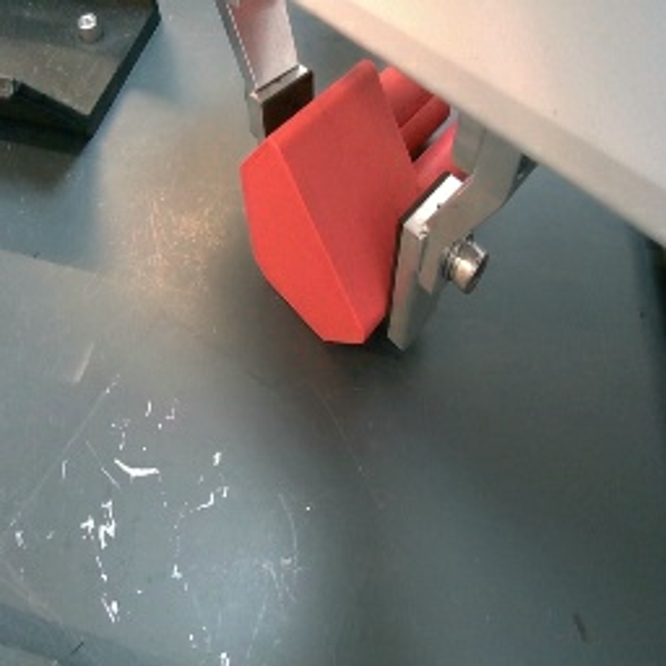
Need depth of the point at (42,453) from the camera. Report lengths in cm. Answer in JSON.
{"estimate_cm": 12.9}
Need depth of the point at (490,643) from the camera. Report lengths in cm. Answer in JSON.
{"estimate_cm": 11.1}
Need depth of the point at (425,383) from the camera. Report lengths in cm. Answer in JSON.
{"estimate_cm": 14.1}
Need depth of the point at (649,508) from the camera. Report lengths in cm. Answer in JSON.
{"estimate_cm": 12.6}
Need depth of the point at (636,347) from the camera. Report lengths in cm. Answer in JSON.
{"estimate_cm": 14.9}
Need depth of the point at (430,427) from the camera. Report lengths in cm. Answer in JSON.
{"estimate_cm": 13.5}
